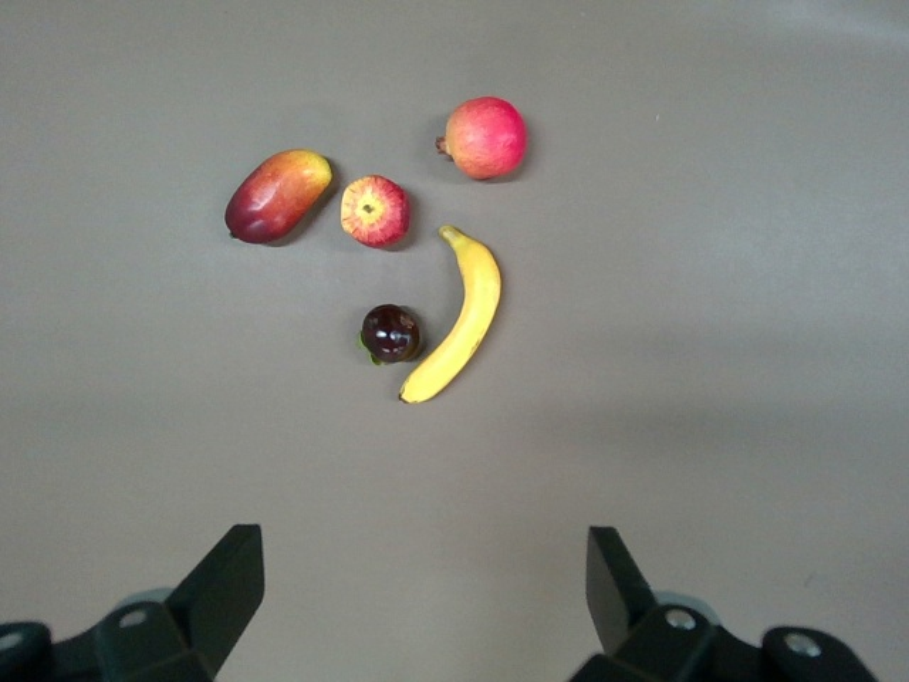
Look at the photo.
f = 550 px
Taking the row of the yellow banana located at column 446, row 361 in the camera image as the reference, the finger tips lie below it.
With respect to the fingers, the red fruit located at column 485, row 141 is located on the right.
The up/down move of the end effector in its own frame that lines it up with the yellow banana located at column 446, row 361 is 0.5 inches up.
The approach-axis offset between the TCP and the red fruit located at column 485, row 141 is 14.3 inches.
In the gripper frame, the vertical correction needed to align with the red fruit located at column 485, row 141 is 8.7 inches up.
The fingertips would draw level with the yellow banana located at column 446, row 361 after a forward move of 15.9 inches.
